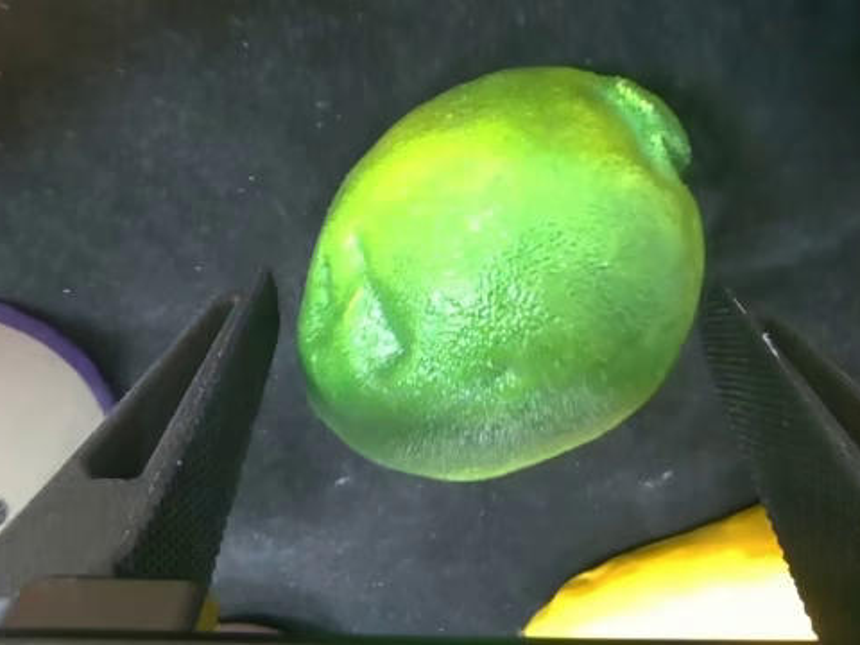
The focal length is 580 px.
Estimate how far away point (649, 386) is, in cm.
9.0
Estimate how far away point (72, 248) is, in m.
0.143
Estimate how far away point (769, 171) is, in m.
0.119
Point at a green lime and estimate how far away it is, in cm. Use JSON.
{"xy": [502, 269], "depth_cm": 7.6}
